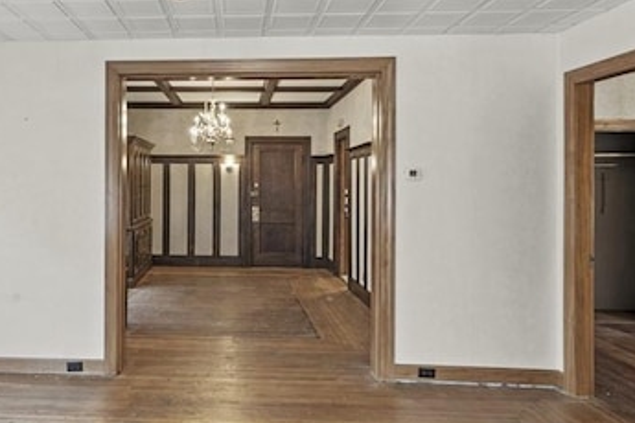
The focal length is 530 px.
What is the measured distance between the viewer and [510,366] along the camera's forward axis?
434 centimetres

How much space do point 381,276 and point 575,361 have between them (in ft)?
4.60

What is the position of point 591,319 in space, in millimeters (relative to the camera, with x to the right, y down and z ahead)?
(1870, 744, 4295)

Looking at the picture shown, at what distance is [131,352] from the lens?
4443 millimetres

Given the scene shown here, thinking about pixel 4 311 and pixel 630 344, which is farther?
pixel 630 344

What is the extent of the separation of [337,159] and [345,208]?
761 millimetres

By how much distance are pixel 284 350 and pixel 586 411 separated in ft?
7.06

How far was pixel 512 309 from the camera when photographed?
4.34m

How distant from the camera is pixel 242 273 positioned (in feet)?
27.5

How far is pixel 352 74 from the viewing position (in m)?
4.17

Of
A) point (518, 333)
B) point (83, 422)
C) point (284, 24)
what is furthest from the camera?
point (518, 333)

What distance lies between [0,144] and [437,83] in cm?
339

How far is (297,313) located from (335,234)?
2.60 metres

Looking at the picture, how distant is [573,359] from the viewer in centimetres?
425

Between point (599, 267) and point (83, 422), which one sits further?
point (599, 267)

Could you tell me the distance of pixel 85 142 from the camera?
3865mm

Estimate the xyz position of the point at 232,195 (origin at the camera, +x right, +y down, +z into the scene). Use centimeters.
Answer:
(-146, -27, 884)

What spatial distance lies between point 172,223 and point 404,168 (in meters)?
5.52

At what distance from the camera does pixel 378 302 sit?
4250 millimetres

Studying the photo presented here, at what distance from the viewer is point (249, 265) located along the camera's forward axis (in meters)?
8.88

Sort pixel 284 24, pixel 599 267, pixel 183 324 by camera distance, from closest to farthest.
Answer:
1. pixel 284 24
2. pixel 183 324
3. pixel 599 267

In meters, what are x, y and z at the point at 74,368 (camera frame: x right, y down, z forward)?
(-1.87, 1.21, 3.87)

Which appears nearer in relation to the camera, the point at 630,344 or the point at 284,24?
the point at 284,24
